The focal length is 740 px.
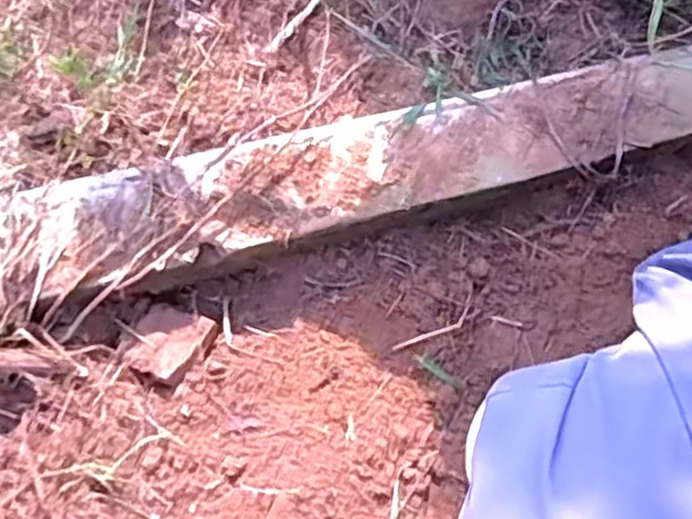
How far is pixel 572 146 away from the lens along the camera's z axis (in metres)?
0.631

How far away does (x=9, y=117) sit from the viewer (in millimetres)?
738

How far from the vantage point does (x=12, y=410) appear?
2.065ft

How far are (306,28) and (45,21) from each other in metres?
0.268

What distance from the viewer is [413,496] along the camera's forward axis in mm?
623

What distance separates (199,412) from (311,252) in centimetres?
16.0

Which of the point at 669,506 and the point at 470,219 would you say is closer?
the point at 669,506

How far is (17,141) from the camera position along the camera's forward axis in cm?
72.4

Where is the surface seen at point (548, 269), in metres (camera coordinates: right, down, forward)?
(0.185, 0.008, 0.656)

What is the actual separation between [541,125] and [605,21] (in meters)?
0.204

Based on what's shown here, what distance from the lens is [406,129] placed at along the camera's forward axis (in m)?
0.641

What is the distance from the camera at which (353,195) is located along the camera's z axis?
0.626 m

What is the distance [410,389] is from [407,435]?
3.8 centimetres

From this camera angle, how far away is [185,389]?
637mm

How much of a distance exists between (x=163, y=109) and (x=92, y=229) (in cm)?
15.9

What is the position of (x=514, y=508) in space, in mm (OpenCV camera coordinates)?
(61, 87, 269)

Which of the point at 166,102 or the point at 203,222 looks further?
the point at 166,102

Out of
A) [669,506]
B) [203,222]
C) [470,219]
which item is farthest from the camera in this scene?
[470,219]

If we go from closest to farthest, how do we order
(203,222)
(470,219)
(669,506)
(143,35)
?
(669,506) → (203,222) → (470,219) → (143,35)

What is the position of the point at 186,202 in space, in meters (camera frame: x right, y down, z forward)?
(-0.126, -0.049, 0.612)

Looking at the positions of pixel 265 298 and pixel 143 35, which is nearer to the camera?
pixel 265 298

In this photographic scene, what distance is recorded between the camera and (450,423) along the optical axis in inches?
25.27

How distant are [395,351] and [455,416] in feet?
0.247
